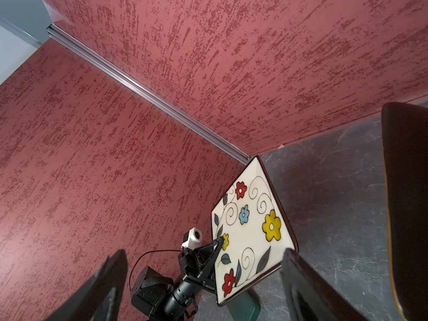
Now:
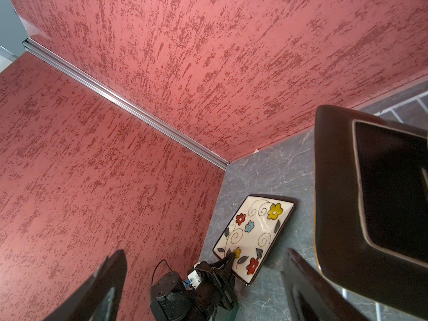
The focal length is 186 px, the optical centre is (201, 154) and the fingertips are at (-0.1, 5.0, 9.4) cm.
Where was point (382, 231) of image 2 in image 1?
out of view
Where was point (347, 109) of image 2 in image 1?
[425, 109]
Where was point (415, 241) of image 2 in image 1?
out of view
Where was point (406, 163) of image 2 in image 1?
out of view
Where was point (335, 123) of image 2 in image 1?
[412, 125]
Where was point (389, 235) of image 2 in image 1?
out of view
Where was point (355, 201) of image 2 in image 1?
out of view
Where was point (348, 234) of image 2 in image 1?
out of view
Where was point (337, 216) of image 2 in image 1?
[421, 246]
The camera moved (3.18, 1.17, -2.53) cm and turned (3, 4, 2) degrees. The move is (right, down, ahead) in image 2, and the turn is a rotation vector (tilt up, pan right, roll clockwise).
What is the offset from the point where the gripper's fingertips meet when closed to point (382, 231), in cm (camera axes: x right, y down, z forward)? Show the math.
In image 1: out of view, so can't triangulate
Estimated depth ≈ 16.0 cm
Right of the camera ≈ 15.6 cm
Down from the camera ≈ 6.2 cm
Offset = (right, down, depth) − fingertips = (15.6, 6.2, 16.0) − (-0.1, 5.0, 9.4) = (15.7, 1.2, 6.6) cm
Is that point where the fingertips would close? no
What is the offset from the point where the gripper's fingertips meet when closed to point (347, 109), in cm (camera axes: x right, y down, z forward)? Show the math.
In image 1: (425, 109)
Lens distortion: small
Without the rotation = (425, 109) rotated by (-3, -4, -2) degrees = (392, 115)
Parallax in x = 392 − 347 = 45 px
Pixels from centre = 392 − 201 = 191 px
Depth = (focal length × move right − pixels from centre × move ahead) / parallax = (186 × 3.18 − 191 × (-2.53)) / 45 = (591.48 − (-483.23)) / 45 = 1074.71 / 45 = 23.9 cm
Right of the camera ≈ 18.9 cm
Down from the camera ≈ -5.4 cm
Offset = (right, down, depth) − fingertips = (18.9, -5.4, 23.9) − (-0.1, 5.0, 9.4) = (19.0, -10.4, 14.5) cm
Is that point where the fingertips would close? no
